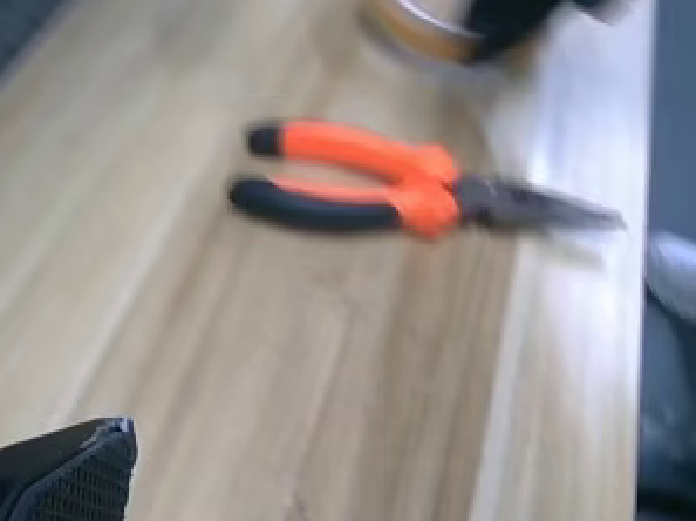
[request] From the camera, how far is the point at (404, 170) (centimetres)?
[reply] Depth: 37.9 centimetres.
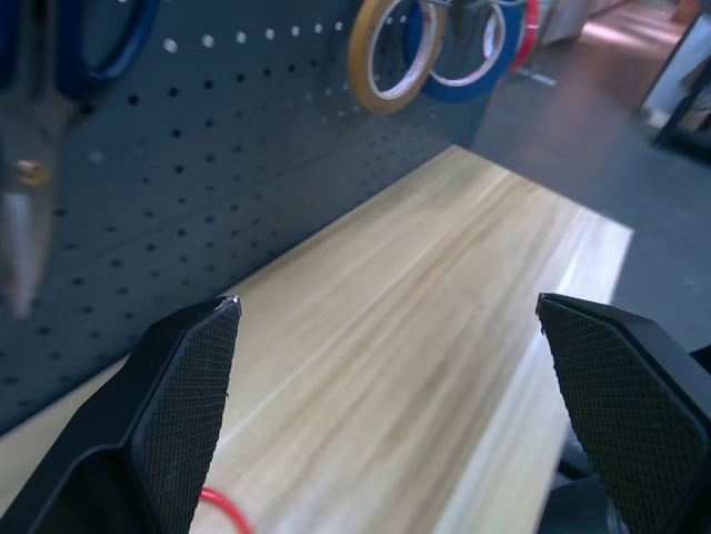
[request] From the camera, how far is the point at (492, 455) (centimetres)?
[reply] Depth: 30.8 centimetres.
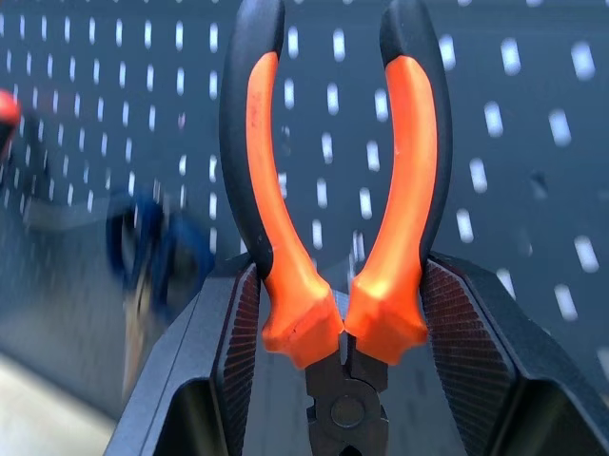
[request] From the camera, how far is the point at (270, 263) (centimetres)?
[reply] Depth: 8.7 centimetres.
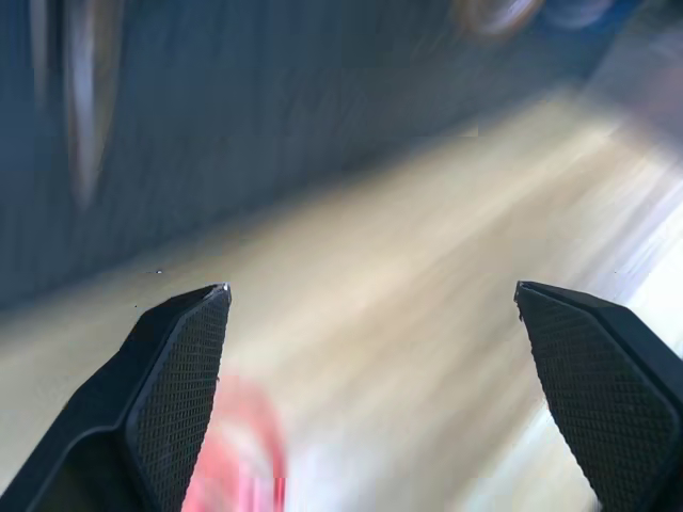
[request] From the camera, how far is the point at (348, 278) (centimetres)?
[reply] Depth: 30.9 centimetres.
